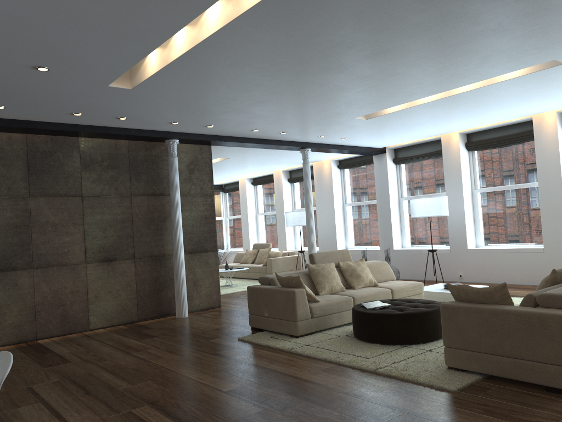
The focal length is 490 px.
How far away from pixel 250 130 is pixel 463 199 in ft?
15.0

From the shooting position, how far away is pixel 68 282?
23.3 ft

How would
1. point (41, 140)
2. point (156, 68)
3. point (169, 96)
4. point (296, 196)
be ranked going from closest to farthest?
1. point (156, 68)
2. point (169, 96)
3. point (41, 140)
4. point (296, 196)

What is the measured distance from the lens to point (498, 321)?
3835 mm

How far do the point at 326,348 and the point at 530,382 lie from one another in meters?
2.08

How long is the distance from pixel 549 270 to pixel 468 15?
603 cm

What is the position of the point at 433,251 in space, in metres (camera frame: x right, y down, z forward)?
(2.88, 0.77, 9.22)

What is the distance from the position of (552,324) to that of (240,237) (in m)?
13.4

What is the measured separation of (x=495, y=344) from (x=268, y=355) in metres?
2.28

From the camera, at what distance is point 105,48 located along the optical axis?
425cm

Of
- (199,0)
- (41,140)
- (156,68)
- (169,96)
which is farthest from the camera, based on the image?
(41,140)

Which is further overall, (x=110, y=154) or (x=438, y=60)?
(x=110, y=154)

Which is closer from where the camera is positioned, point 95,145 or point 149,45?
point 149,45

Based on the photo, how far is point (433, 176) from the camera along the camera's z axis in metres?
10.7

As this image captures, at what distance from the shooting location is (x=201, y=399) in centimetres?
393

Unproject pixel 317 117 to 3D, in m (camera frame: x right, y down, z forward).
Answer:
(0.56, -1.44, 7.53)

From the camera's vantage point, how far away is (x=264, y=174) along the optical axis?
14.8 metres

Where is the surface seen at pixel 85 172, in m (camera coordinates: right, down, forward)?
(-2.95, -0.58, 7.35)

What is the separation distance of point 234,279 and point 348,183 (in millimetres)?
4006

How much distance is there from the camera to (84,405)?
157 inches

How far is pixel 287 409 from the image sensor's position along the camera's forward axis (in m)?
3.58

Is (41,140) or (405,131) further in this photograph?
(405,131)

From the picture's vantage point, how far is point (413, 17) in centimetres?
403
